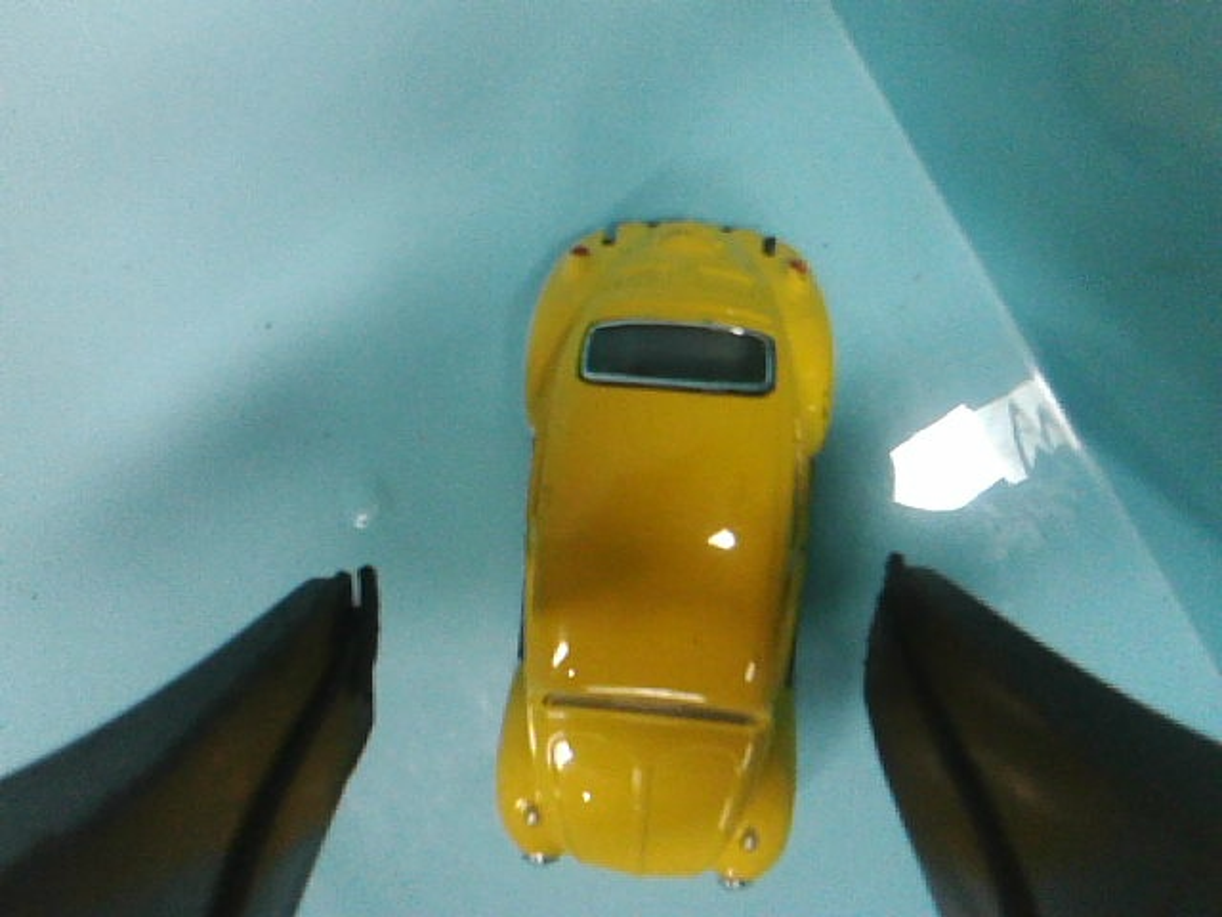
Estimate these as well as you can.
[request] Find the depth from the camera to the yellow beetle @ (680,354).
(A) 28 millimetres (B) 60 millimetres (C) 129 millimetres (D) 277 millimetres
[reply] C
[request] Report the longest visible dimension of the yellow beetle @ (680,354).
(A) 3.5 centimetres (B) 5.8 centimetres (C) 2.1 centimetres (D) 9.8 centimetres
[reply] D
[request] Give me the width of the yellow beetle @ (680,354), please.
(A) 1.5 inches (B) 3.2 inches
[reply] A
